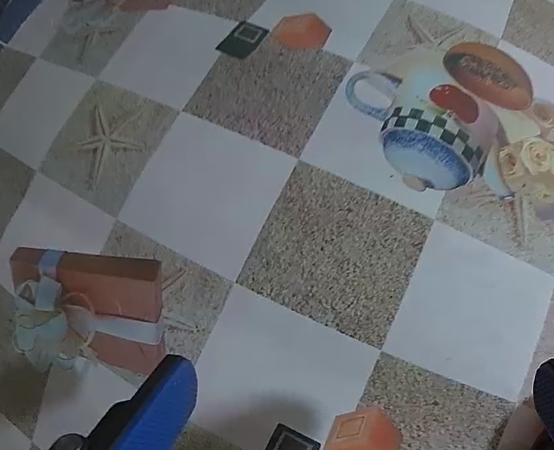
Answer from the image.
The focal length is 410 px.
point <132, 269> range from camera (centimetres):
17.9
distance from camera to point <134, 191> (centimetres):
19.0
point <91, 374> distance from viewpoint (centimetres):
16.7
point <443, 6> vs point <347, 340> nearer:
point <347, 340>
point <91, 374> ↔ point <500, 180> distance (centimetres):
21.4
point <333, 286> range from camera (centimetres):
16.7
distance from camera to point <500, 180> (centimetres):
17.2
